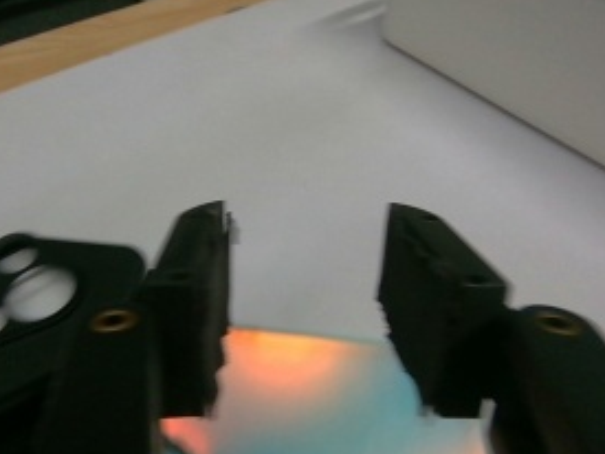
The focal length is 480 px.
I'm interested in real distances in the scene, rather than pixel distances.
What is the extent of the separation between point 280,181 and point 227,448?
0.493ft

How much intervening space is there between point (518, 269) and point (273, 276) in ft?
0.421

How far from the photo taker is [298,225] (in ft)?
0.857

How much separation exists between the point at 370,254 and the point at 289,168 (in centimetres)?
7.5

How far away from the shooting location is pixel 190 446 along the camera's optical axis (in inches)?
7.12

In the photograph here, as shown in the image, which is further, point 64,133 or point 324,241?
point 64,133

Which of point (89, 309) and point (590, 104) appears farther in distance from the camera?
point (590, 104)

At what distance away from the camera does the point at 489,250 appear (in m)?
0.266

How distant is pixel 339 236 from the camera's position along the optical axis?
25.9cm

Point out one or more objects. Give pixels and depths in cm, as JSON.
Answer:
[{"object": "iridescent case", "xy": [324, 397], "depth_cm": 20.1}, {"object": "black case", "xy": [31, 298], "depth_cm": 20.6}]

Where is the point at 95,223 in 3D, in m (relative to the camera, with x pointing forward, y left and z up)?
(0.245, 0.110, 0.002)

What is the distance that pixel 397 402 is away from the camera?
204 millimetres

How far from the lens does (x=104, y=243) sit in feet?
0.741

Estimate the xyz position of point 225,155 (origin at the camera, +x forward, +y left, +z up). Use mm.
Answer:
(291, 48, 44)

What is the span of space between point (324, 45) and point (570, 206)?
21.5 cm

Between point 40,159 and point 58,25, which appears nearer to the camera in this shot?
point 40,159

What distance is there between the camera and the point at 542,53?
0.308 m

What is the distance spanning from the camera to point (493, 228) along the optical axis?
276 millimetres
